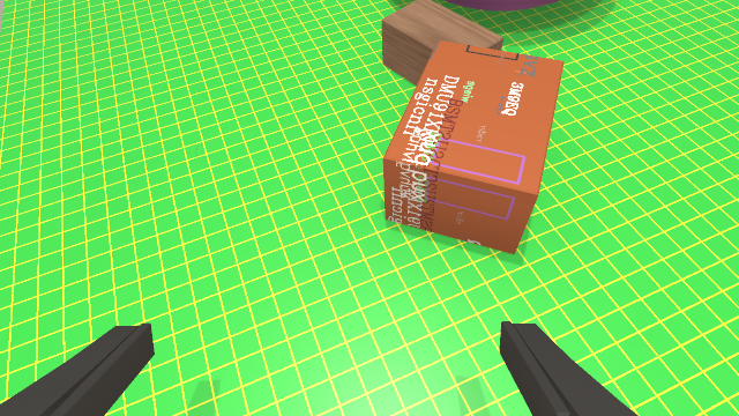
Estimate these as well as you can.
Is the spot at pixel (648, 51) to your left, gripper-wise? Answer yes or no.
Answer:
No
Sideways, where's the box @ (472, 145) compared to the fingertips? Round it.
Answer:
Right: 6 centimeters
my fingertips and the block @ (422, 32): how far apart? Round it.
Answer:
21 centimeters
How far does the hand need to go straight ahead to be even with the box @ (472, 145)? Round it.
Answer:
9 centimeters
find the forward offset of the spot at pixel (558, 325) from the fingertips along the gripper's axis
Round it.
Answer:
7 centimeters
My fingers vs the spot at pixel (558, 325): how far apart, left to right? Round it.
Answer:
Right: 9 centimeters
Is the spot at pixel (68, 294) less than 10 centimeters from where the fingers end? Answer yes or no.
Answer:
No
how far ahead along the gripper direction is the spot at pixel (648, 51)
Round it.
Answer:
21 centimeters
